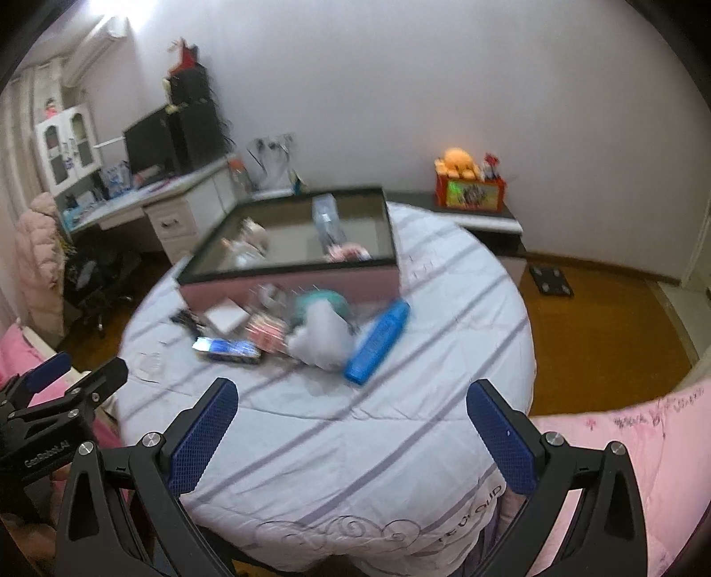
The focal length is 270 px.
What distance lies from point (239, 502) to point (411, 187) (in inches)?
58.16

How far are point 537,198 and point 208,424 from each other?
5.629 ft

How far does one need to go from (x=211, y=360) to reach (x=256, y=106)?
1.455 meters

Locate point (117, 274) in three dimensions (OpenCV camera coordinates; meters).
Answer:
(-1.631, -0.211, 1.402)

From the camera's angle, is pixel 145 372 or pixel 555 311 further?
pixel 555 311

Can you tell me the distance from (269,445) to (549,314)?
4.741 feet

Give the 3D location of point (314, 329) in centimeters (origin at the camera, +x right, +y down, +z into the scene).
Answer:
(-3.0, 2.1, 23.2)

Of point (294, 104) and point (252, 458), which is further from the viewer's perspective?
point (294, 104)

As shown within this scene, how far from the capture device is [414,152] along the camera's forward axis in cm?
121.1

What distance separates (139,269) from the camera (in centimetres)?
194.4

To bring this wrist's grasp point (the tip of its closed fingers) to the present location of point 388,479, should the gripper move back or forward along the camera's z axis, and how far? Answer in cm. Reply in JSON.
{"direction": "forward", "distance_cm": 3.9}

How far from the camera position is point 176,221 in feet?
3.504

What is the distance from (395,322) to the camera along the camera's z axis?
0.266 m

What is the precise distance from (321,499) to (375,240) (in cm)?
34.4

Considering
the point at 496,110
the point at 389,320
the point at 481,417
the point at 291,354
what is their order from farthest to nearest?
the point at 496,110 → the point at 389,320 → the point at 291,354 → the point at 481,417

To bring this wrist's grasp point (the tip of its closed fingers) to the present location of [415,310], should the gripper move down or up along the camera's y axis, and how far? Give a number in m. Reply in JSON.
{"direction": "up", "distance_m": 0.030}

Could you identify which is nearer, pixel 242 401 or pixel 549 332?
pixel 242 401

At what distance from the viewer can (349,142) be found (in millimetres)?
1231

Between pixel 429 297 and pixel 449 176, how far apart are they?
100.2cm

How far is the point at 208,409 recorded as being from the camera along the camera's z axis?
8.0 cm

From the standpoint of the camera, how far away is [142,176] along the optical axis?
140.3 centimetres

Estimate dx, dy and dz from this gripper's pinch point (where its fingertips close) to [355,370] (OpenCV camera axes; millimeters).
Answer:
(4, 21, 102)

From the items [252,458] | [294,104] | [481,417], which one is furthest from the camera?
[294,104]

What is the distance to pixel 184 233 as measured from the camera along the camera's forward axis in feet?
3.667

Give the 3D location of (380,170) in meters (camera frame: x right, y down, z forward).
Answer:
(0.156, -0.703, 1.309)

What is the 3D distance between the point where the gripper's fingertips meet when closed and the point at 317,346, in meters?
0.102

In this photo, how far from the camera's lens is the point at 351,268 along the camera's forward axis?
28.1 centimetres
